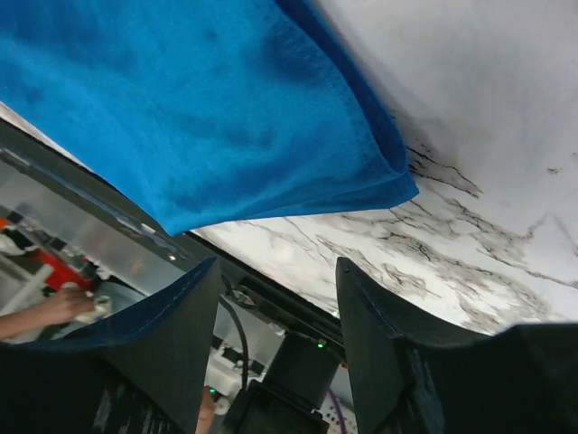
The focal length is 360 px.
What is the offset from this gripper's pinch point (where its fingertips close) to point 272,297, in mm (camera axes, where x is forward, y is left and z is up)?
(201, 13, -58)

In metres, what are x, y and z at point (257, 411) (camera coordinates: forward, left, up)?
(0.292, 0.028, -0.160)

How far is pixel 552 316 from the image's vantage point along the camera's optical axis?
0.535 feet

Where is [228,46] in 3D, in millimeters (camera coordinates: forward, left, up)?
(123, 22, 60)

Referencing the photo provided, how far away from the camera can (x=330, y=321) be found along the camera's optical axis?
0.34 meters

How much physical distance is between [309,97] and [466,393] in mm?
103

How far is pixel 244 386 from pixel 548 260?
277mm

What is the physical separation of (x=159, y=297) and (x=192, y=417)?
4.0 centimetres

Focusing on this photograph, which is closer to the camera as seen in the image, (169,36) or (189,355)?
(189,355)

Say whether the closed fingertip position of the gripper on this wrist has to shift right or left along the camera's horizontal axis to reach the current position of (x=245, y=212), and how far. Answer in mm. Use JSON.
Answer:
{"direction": "left", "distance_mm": 19}

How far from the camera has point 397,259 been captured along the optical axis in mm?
188

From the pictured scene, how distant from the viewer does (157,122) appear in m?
0.18

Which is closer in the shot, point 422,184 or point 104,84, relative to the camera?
point 422,184

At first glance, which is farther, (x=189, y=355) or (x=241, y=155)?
(x=241, y=155)

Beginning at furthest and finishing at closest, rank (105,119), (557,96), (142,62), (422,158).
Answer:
1. (105,119)
2. (142,62)
3. (422,158)
4. (557,96)

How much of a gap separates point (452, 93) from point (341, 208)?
69 mm

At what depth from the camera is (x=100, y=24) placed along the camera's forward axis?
14.8 centimetres

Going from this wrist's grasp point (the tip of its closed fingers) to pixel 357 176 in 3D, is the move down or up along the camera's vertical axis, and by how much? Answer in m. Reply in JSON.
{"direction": "up", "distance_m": 0.036}

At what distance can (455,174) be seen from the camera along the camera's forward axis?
125 mm

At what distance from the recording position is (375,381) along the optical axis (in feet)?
0.27

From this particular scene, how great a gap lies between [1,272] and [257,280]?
2125mm

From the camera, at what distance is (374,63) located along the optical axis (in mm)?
107

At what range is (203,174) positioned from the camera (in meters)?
0.20

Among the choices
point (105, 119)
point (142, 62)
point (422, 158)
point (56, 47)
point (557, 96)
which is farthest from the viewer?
point (105, 119)

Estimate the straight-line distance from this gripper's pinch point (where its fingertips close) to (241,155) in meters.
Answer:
0.06

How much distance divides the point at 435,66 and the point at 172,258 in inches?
14.33

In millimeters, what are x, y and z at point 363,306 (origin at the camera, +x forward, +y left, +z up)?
(95, -19, -23)
